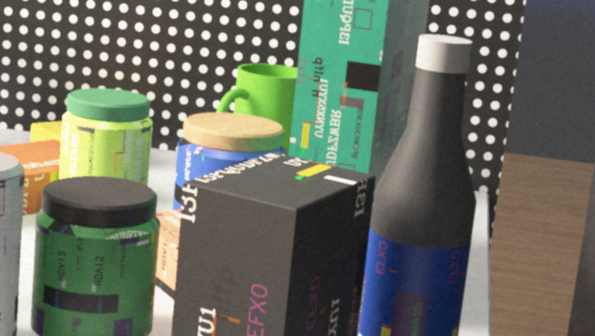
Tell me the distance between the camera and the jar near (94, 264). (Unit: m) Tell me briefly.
0.769 m or so.

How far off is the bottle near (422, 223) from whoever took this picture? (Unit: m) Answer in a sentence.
The depth is 0.693 m.

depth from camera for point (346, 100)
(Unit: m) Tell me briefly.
Roughly 0.851 m.

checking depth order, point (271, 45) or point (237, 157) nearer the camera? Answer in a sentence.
Point (237, 157) is closest.

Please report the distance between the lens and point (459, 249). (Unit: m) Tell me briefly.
Somewhere near 0.705 m.

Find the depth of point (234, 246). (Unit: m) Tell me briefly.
Around 0.609 m.

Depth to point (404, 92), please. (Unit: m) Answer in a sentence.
The depth is 0.970 m.

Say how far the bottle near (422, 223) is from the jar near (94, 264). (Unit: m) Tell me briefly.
Around 0.214 m, point to point.

